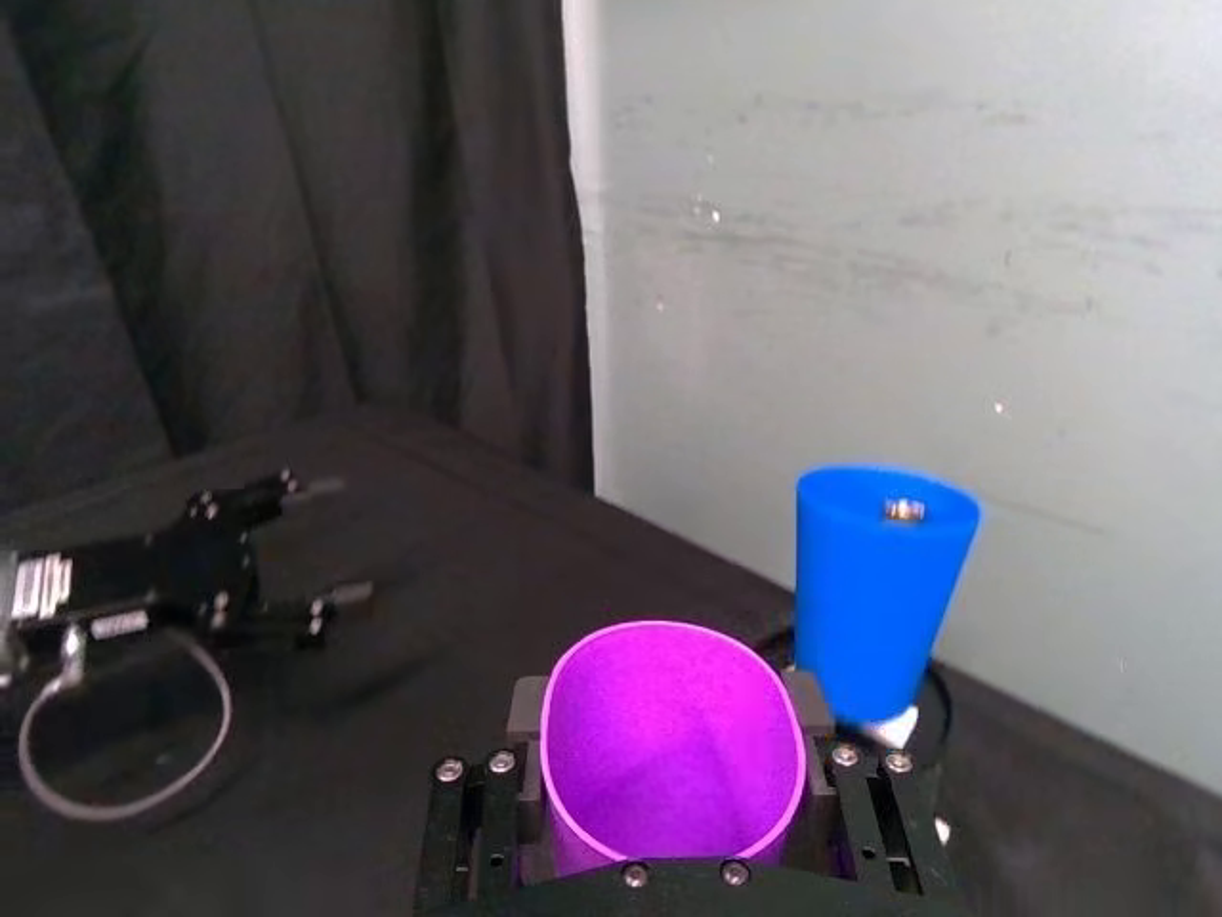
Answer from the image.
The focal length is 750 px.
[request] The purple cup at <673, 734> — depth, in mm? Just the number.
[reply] 166
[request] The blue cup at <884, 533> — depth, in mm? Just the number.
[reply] 237
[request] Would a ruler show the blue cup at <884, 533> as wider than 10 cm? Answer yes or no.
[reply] No.
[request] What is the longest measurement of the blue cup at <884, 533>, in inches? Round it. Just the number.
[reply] 4
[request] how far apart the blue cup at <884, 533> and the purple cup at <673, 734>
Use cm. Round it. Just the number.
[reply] 11
